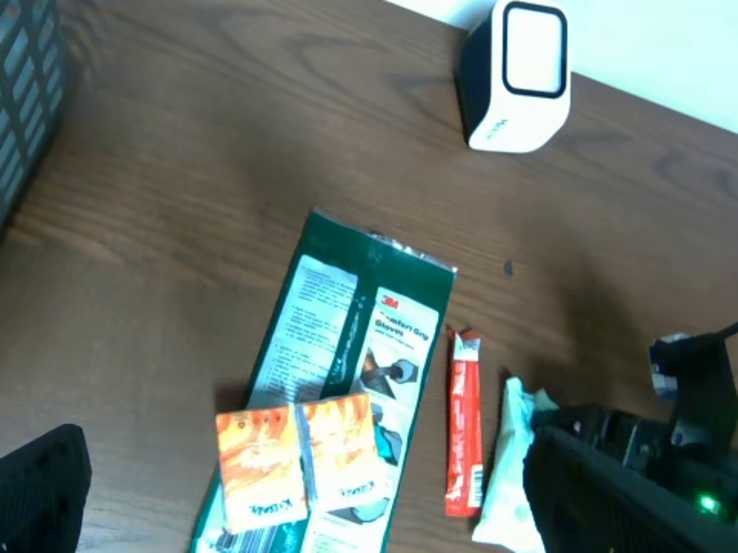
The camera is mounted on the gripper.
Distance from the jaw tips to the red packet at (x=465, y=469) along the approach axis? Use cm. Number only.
22
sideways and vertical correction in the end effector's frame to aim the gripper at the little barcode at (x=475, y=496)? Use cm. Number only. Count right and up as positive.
14, -26
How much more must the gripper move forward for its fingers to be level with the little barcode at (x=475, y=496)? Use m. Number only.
0.21
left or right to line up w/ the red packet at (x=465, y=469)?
right
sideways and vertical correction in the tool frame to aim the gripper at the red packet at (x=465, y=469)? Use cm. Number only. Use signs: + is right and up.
13, -24
